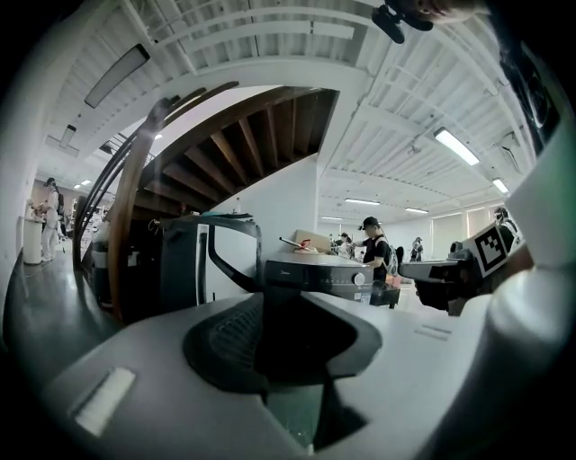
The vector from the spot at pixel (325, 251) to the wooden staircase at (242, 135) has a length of 1.82 metres.
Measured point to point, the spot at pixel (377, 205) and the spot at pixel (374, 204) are 0.17 metres apart.
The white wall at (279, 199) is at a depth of 2.16 metres.
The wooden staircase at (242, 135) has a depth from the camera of 1.15 metres.
